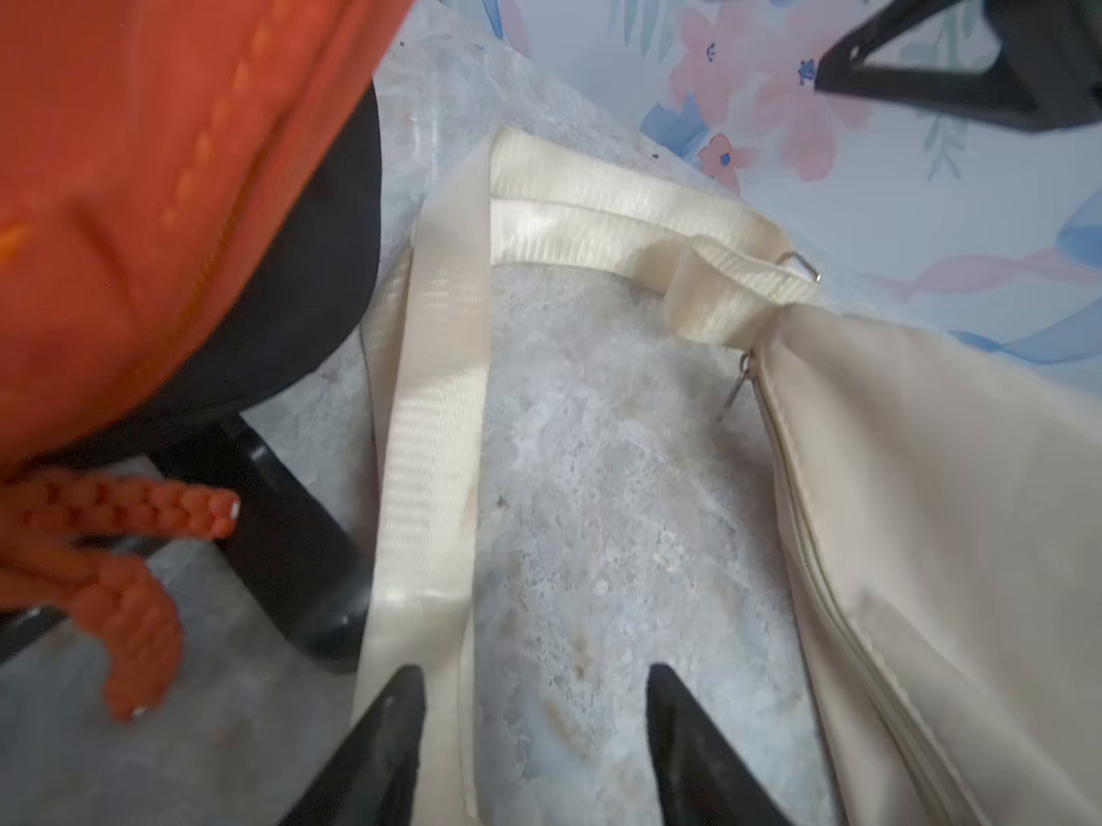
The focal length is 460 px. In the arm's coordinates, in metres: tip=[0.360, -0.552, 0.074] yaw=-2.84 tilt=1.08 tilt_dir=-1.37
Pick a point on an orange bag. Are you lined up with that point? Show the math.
Orange bag: at (29, 314)
Spot straight below the gripper: (503, 706)
Gap right in the image ≈ -0.078 m
Gap up in the image ≈ 0.033 m
Image right, in the arm's axes = (cos(yaw), sin(yaw)) = (cos(-2.84), sin(-2.84)) = (-0.955, -0.297)
Image up, in the arm's axes = (-sin(yaw), cos(yaw)) = (0.297, -0.955)
Move = gap right · image right + gap up · image up = -0.078 · (-0.955, -0.297) + 0.033 · (0.297, -0.955) = (0.084, -0.008) m
New position = tip + move = (0.360, -0.552) + (0.084, -0.008) = (0.444, -0.560) m
Length of the move = √(0.084² + (-0.008)²) = 0.084 m
Lined up (within 0.02 m)? 0.084 ≥ 0.02, so no
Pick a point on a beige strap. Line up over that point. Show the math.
Beige strap: at (529, 202)
Spot straight below the gripper: (503, 706)
Gap right in the image ≈ 0.000 m
Gap up in the image ≈ 0.199 m
Image right, in the arm's axes = (cos(yaw), sin(yaw)) = (cos(-2.84), sin(-2.84)) = (-0.955, -0.297)
Image up, in the arm's axes = (-sin(yaw), cos(yaw)) = (0.297, -0.955)
Move = gap right · image right + gap up · image up = 0.000 · (-0.955, -0.297) + 0.199 · (0.297, -0.955) = (0.059, -0.190) m
New position = tip + move = (0.360, -0.552) + (0.059, -0.190) = (0.419, -0.742) m
Length of the move = √(0.059² + (-0.190)²) = 0.199 m
Already lined up (within 0.02 m)? 0.199 ≥ 0.02, so no
